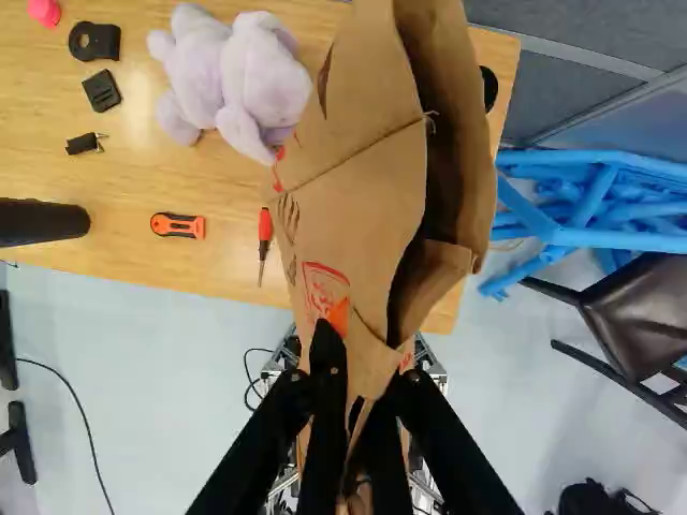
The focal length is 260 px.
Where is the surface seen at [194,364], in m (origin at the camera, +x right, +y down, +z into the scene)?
(-0.841, 0.514, 1.348)

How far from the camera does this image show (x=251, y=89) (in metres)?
0.337

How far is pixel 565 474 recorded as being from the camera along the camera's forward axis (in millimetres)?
1469

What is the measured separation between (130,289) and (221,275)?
112.1cm

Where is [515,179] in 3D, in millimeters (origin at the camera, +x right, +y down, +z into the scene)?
(742, -401, 1164)

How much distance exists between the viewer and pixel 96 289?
1282 millimetres

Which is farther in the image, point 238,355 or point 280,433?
point 238,355

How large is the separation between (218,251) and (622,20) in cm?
87.5

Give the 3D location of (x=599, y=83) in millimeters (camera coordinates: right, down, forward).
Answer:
(601, -451, 600)

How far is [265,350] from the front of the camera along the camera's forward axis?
52.35 inches

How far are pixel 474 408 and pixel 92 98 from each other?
1.848 meters

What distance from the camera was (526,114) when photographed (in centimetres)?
81.8

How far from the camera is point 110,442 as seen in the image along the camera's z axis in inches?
56.74

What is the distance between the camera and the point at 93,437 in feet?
4.716

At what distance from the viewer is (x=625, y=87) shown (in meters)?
0.592

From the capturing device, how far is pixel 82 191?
520 mm

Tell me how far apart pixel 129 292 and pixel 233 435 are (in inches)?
37.25

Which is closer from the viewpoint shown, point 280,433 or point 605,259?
point 280,433

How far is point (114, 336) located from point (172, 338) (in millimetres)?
318

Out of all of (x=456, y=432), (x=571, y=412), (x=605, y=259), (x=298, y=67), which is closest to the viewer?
(x=456, y=432)

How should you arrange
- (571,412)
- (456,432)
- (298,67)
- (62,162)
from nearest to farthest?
(456,432) < (298,67) < (62,162) < (571,412)

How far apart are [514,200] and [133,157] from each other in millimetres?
1104

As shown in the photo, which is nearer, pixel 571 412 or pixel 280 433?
pixel 280 433
